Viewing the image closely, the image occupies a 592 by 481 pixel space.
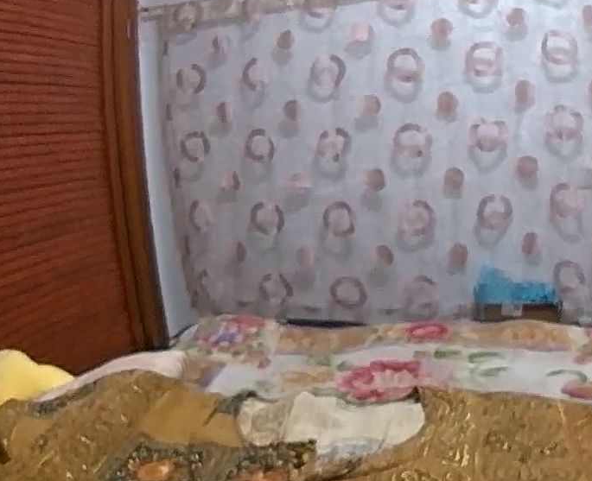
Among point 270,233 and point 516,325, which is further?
point 270,233

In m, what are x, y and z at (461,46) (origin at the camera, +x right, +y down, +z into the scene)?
(0.623, -0.813, 1.990)

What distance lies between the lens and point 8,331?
3.336ft

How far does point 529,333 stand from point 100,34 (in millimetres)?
1466

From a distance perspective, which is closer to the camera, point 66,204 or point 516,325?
point 66,204

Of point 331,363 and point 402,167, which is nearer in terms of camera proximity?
point 331,363

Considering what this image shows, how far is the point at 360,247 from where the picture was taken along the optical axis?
2213 mm

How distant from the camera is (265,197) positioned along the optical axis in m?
2.304

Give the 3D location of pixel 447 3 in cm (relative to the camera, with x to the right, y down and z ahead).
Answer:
(56.5, -99.8, 197.5)

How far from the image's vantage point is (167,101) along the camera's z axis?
7.747ft

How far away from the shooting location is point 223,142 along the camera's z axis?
2.320 metres

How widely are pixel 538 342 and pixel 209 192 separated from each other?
156.2 centimetres

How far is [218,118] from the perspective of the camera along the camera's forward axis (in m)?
2.311

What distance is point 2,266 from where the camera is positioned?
1.025m

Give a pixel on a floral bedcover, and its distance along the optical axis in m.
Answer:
(428,360), 1.283 m

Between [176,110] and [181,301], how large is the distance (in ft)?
2.923

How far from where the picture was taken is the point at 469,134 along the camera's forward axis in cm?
203.2

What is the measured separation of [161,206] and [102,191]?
3.428 ft
